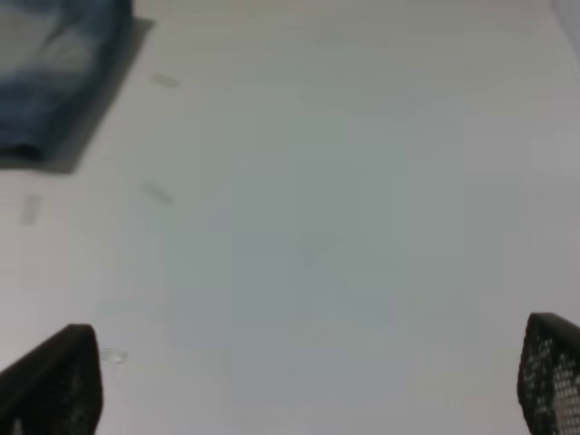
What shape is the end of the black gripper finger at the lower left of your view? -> The end of that finger is rounded.
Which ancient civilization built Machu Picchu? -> Machu Picchu was built by the Inca civilization.
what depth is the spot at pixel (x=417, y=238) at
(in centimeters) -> approximately 44.7 cm
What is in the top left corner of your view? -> It looks like a piece of dark blue fabric, only partly in view.
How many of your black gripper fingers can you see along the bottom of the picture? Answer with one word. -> Two
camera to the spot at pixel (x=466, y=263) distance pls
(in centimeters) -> approximately 43.4 cm
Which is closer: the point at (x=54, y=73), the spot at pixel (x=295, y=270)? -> the spot at pixel (x=295, y=270)
